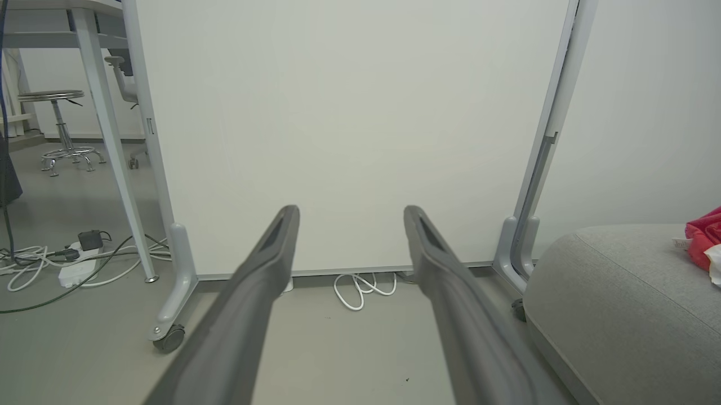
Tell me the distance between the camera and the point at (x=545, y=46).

approx. 0.653 m

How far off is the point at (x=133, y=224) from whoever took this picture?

approx. 0.793 m

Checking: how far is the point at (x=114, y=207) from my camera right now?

approx. 1.330 m

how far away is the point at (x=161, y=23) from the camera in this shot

approx. 0.539 m

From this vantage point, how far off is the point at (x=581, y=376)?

approx. 0.478 m

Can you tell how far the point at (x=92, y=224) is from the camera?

approx. 1.168 m

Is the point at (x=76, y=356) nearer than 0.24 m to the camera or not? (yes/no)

no

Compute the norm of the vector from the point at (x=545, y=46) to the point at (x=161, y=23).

approx. 0.863 m

